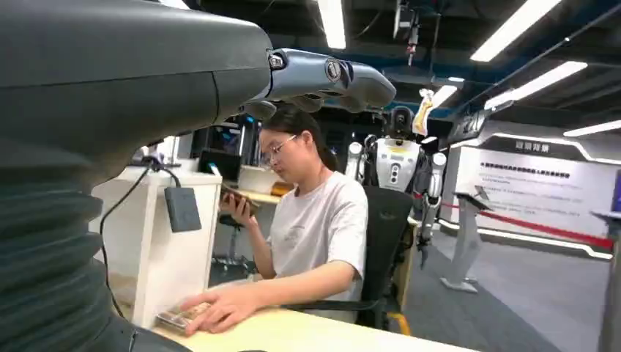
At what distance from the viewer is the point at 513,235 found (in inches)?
125.04

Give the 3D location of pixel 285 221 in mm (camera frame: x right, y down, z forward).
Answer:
(-69, 125, 916)

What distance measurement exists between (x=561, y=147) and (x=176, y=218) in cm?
397.4

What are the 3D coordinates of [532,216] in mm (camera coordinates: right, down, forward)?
(2295, 397, 3264)

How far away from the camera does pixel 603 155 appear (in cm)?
317.3

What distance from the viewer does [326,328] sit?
53.1cm

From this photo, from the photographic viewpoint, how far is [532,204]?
3273mm

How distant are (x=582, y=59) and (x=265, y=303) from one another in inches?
98.77

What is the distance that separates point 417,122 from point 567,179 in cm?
266.8

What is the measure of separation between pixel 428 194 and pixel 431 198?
0.024 m

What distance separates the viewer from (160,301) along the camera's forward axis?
501 mm

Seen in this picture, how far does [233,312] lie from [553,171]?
150.72 inches

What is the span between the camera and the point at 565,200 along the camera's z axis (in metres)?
3.216

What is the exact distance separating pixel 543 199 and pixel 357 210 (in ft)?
11.000

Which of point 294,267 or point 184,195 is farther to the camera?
point 294,267

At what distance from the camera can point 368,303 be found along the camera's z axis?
2.586ft

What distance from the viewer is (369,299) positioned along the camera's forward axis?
812 mm

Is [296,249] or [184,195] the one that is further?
[296,249]

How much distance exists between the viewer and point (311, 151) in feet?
2.912

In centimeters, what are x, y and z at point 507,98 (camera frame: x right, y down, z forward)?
(164.1, -66.0, 262.1)
